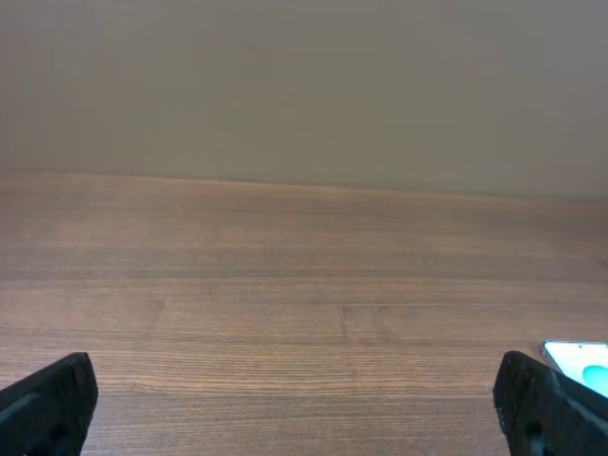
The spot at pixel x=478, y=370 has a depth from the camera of 0.335m.
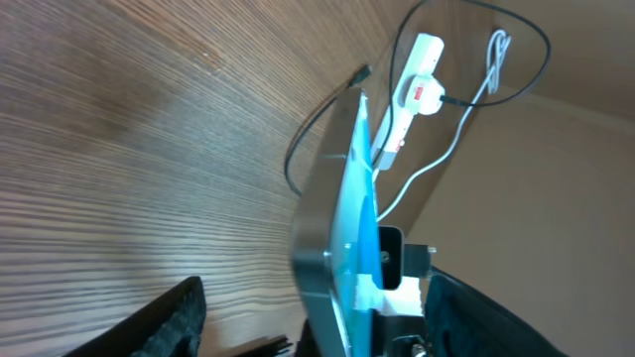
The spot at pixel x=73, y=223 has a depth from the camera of 0.220m.
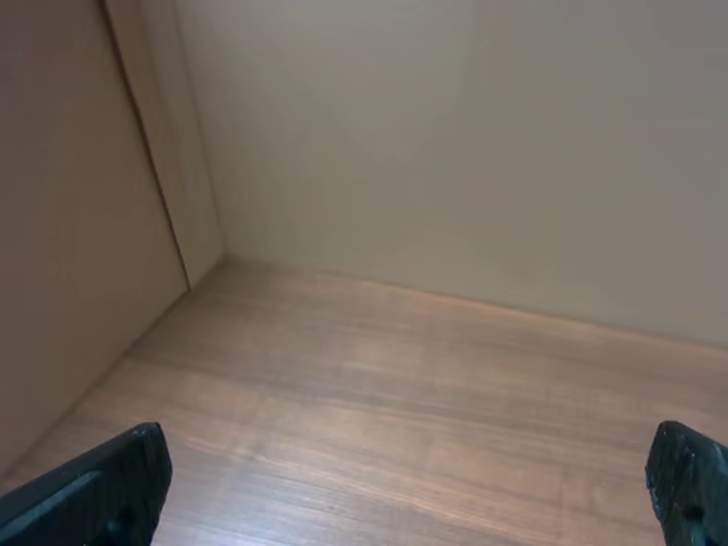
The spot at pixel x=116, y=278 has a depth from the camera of 0.731m.
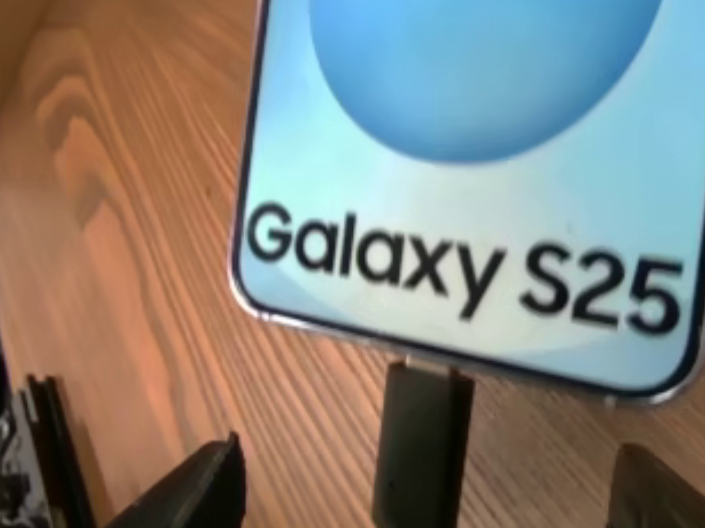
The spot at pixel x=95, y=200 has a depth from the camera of 0.572m.
